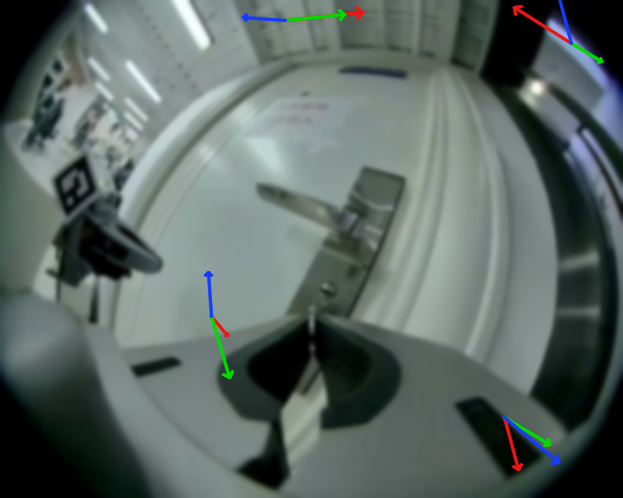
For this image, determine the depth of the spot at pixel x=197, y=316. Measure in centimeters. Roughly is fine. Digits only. 22
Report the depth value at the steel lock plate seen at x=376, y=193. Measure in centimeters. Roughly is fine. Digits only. 20
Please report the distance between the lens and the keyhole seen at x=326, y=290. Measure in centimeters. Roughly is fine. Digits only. 18
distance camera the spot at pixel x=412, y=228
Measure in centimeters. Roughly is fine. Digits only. 16
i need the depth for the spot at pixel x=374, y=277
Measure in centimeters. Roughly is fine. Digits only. 17
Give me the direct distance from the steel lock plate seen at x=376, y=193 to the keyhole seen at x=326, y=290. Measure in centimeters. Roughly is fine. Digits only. 16
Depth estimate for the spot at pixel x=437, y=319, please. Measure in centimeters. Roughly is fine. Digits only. 11
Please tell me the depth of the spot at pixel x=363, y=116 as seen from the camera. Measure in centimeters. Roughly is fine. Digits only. 27
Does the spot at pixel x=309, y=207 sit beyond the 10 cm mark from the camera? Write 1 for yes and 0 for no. 1
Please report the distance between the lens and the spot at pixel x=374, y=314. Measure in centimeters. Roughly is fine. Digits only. 15
